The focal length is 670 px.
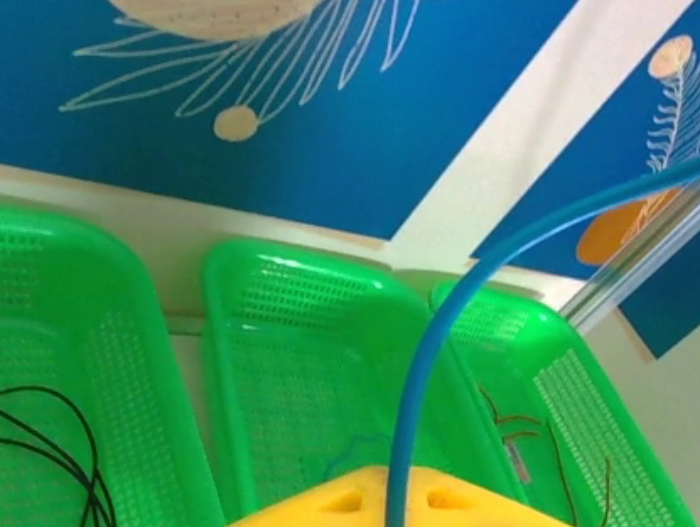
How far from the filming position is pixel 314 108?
0.557 m

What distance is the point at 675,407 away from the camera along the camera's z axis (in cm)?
85.8

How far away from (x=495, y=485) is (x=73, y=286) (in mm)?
400

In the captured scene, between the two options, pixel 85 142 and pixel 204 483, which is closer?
pixel 204 483

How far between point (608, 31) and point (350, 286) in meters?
0.355

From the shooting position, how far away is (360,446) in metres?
0.660

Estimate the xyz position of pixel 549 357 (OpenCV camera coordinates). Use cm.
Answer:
(27.0, 12.7, 88.6)

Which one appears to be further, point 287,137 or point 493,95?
point 493,95

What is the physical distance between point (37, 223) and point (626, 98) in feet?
1.877

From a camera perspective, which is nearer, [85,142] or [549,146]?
[85,142]

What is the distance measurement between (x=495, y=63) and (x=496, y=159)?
0.399 feet

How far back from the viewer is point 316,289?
0.694 meters

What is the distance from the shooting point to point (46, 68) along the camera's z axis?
45.8 cm

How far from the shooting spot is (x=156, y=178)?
557mm

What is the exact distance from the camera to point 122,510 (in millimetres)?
475

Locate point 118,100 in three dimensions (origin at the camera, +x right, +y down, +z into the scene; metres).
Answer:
(-0.169, -0.120, 0.494)

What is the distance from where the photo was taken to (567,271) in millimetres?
904

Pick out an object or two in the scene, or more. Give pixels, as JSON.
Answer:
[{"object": "blue cable", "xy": [403, 434]}]
